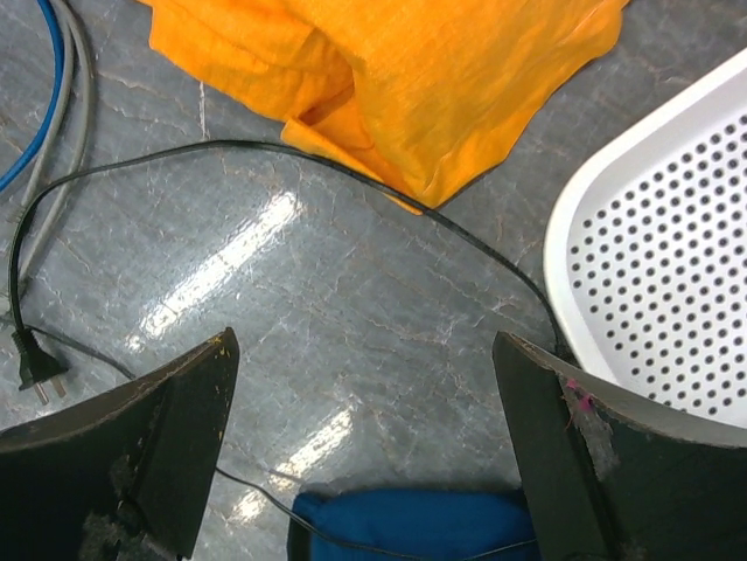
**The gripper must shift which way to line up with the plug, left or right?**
Left

